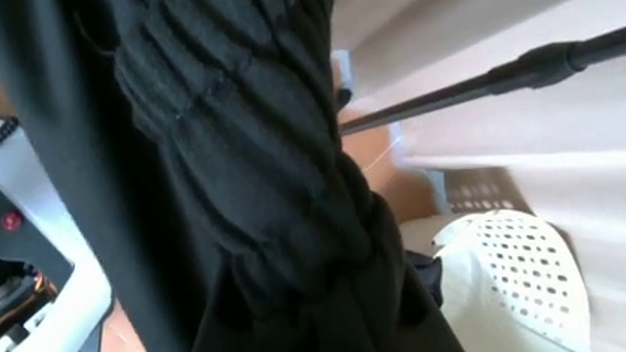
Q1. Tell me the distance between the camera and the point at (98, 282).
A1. 83.9 cm

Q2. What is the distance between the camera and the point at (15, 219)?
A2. 79.3 cm

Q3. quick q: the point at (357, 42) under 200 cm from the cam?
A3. Yep

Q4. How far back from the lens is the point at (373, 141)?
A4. 132.0 cm

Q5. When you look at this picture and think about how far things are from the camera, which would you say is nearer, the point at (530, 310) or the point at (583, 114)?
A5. The point at (583, 114)

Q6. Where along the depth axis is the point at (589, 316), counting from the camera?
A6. 116.9 cm

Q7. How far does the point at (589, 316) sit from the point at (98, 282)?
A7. 109.1 cm

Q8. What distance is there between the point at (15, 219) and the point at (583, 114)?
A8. 93.1 cm

